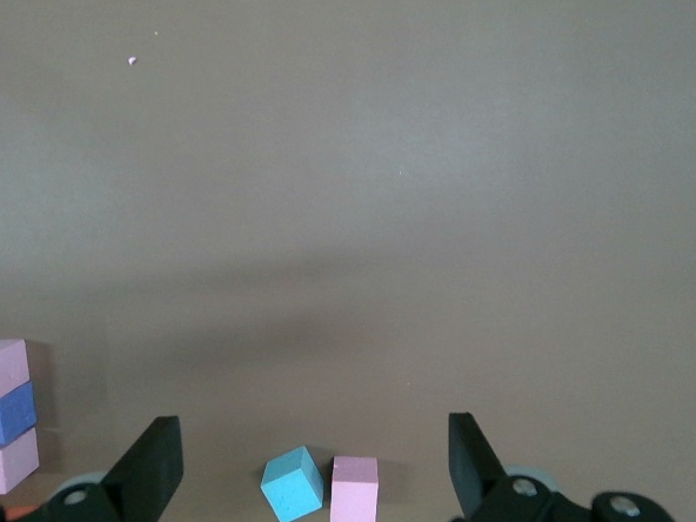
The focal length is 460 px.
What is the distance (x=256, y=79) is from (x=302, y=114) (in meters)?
0.072

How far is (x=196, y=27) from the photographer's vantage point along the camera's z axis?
56.1 cm

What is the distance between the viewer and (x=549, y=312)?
0.602 m

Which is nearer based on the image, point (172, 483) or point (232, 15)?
point (172, 483)

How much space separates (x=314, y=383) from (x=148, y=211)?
320mm

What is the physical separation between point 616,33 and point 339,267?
44.9cm

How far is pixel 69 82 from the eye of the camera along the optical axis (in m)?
0.574

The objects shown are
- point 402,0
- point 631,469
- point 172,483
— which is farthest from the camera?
point 631,469

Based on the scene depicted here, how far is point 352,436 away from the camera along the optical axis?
0.633 meters

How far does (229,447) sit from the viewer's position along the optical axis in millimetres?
640

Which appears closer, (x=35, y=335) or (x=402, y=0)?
(x=402, y=0)

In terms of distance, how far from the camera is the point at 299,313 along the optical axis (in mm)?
610

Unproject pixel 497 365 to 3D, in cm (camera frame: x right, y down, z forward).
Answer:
(20.2, 14.0, 61.4)

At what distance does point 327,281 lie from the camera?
1.978ft

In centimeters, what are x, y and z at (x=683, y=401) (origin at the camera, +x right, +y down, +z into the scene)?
(45.5, 19.0, 61.5)

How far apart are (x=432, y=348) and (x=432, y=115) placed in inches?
11.94

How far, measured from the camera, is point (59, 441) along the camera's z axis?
2.122 ft

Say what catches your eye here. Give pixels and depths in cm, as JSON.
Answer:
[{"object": "light-blue cube", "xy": [293, 484], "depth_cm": 58.2}, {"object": "loose pink cube", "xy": [353, 490], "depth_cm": 58.4}]
